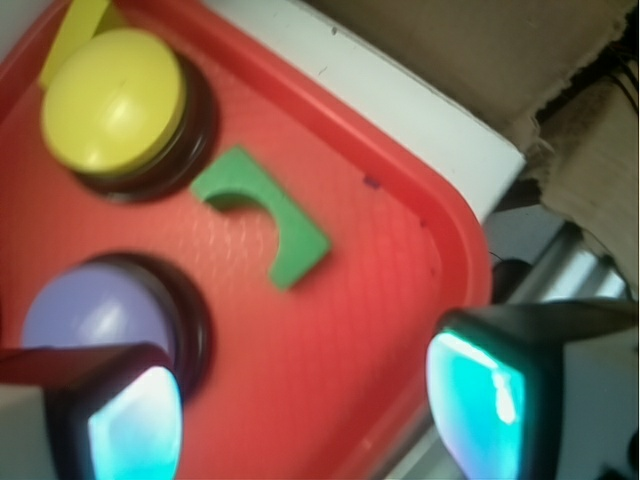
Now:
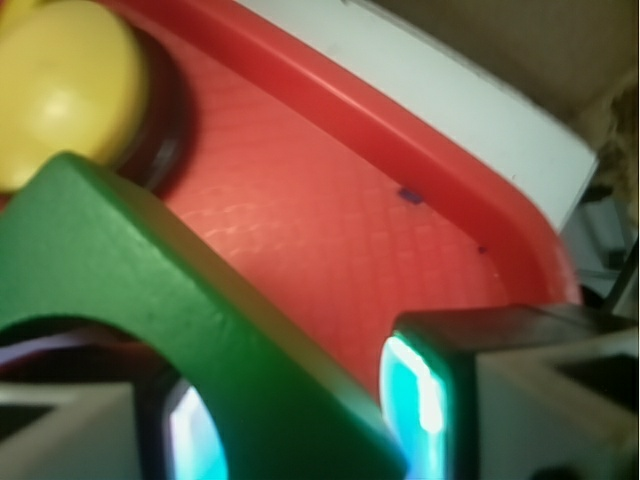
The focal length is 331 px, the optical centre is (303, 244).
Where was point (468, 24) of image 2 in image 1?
[425, 53]
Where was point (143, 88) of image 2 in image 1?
[184, 102]
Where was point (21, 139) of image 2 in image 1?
[99, 135]
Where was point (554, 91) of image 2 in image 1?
[492, 105]
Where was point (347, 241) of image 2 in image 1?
[324, 215]
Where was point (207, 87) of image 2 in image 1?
[227, 99]
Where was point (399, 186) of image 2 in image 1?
[363, 174]
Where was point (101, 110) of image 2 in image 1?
[156, 118]
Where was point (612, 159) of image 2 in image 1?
[540, 158]
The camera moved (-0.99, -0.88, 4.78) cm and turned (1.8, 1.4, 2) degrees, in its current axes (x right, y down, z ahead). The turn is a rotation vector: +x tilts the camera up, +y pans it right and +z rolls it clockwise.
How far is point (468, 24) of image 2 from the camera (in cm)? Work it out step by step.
In image 1: (425, 53)
Lens distortion: too large to triangulate
Depth by eye ≈ 12.7 cm
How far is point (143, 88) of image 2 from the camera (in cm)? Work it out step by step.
In image 1: (184, 102)
Lens distortion: too large to triangulate
Depth by eye ≈ 10.2 cm
